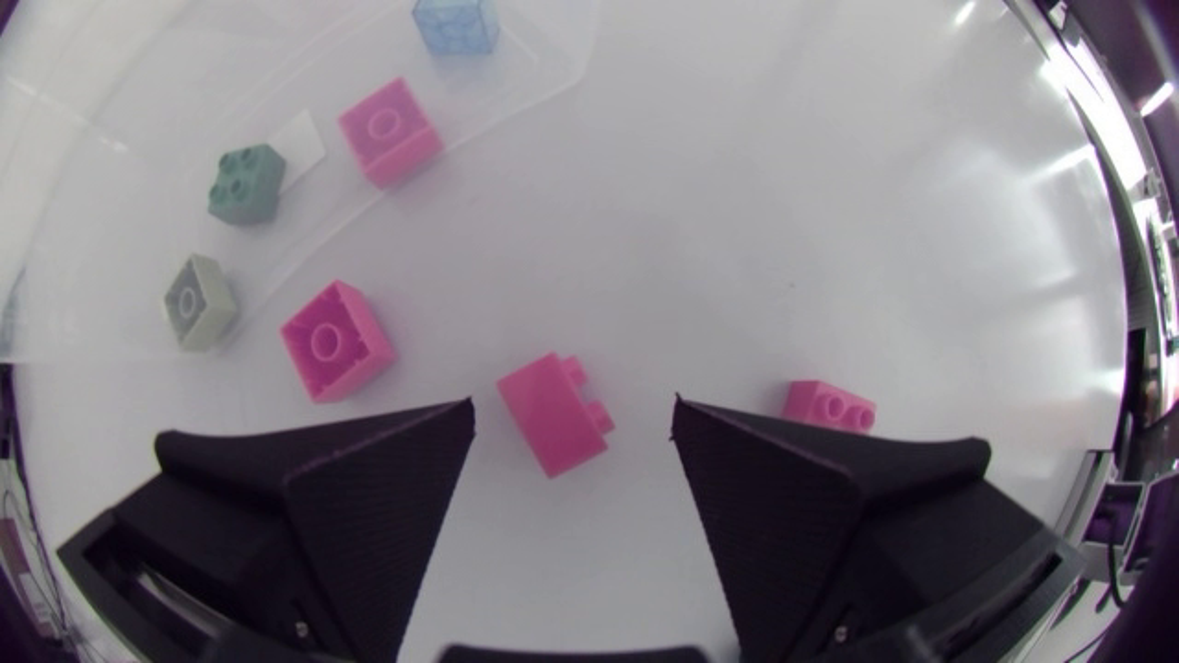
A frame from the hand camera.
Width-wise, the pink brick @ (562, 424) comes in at 1.9 cm.
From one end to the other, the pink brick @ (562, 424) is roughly 3.1 cm.
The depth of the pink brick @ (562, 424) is 11.1 cm.
